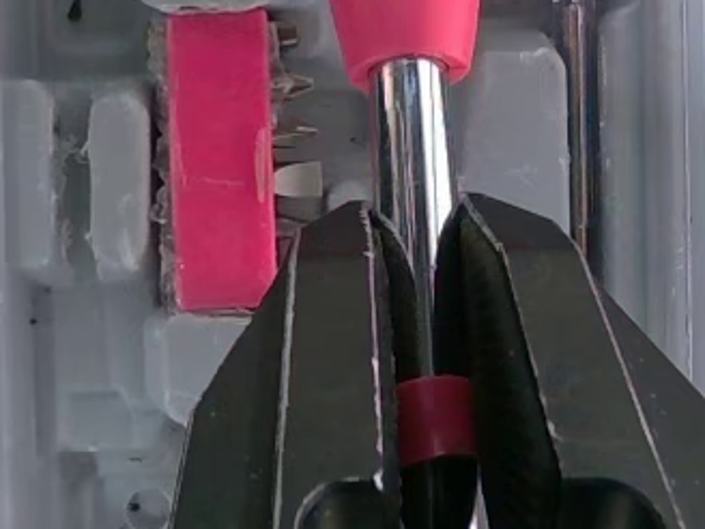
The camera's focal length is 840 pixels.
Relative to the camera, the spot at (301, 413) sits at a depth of 0.063 meters.
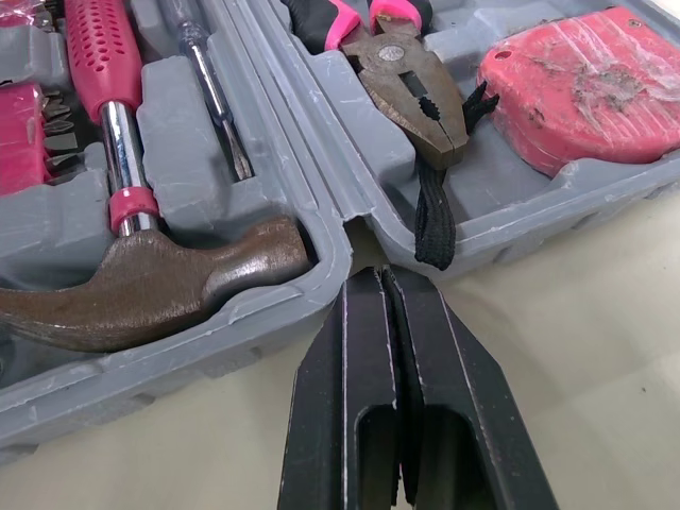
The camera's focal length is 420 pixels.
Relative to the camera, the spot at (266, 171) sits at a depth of 0.119 meters.
